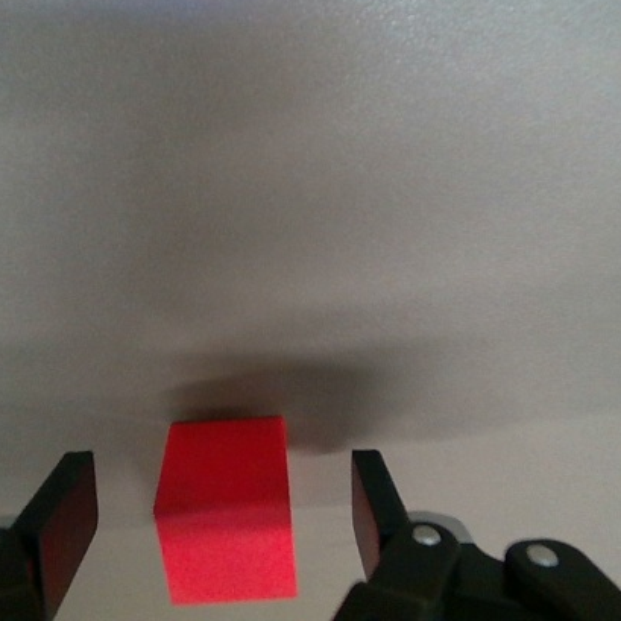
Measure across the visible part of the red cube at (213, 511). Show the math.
Physical size ≈ 3.4 cm
Opposite edges: (155, 515), (290, 506)
Size in the image = sqrt((290 - 155)^2 + (515 - 506)^2) = 135 px
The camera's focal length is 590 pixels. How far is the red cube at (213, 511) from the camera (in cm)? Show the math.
Distance = focal length * physical size / size in the image = 590 * 3.4 / 135 = 14.9 cm
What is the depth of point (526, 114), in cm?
14.3
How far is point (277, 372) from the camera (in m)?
0.171
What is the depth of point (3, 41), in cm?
13.7
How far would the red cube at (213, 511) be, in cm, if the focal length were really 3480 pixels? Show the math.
Distance = focal length * physical size / size in the image = 3480 * 3.4 / 135 = 87.6 cm
